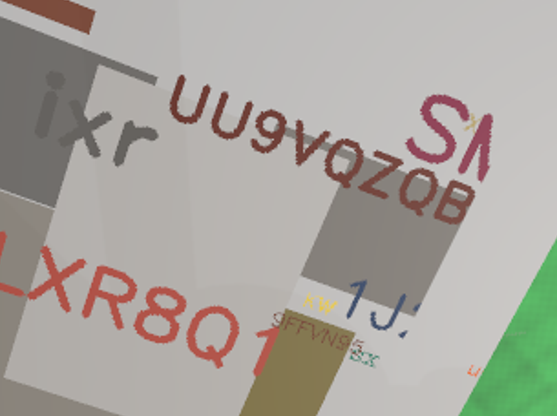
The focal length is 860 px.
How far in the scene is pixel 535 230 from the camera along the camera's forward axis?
0.544 feet

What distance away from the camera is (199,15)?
0.505 ft

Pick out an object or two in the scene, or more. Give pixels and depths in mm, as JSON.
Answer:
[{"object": "book", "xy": [198, 141], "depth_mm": 163}]

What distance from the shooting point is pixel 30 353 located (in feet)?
0.595

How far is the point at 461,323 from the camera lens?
174 millimetres

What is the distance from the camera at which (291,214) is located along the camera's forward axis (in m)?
0.167

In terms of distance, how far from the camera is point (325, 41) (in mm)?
154

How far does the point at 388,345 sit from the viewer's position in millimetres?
177
